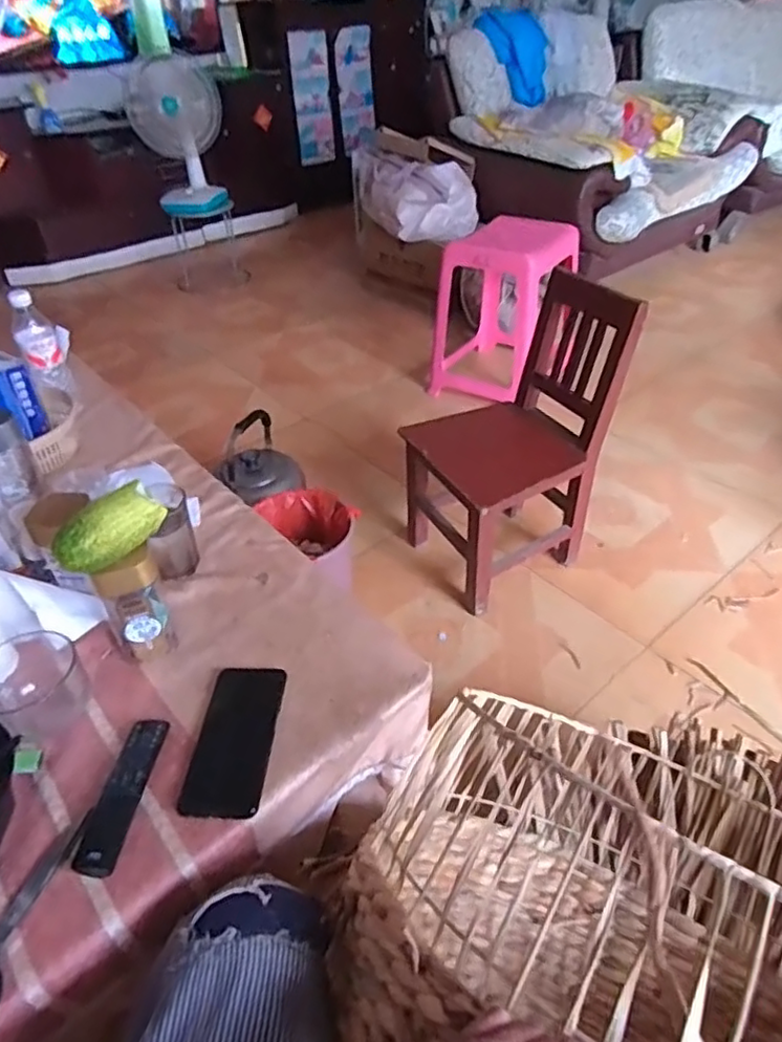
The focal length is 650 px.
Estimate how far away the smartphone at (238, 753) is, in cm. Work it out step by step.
Opposite edges: (252, 668), (214, 818)
Actual size across the view: about 15.7 cm
Size in pixels = sqrt((252 - 214)^2 + (818 - 668)^2) = 155 px
Distance from the camera = focal length * actual size / size in pixels = 650 * 15.7 / 155 = 65.8 cm
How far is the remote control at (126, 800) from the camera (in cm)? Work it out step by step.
Opposite edges: (149, 720), (87, 876)
Actual size across the view: about 15.8 cm
Size in pixels = sqrt((149 - 87)^2 + (876 - 720)^2) = 168 px
Distance from the camera = focal length * actual size / size in pixels = 650 * 15.8 / 168 = 61.1 cm
